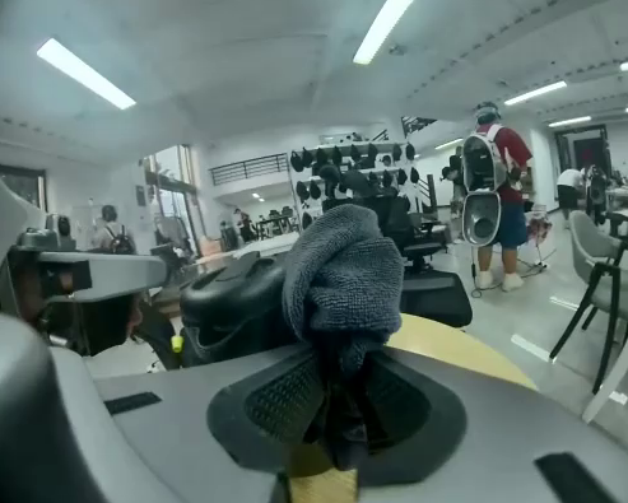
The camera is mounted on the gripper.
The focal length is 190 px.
Tell me the distance between the surface at (452, 345) and the surface at (270, 112).
=> 3.94 meters.
What's the depth of the surface at (506, 284) in this frame?
=> 1.25 meters.
Range to the surface at (452, 345)?
=> 0.25 meters.
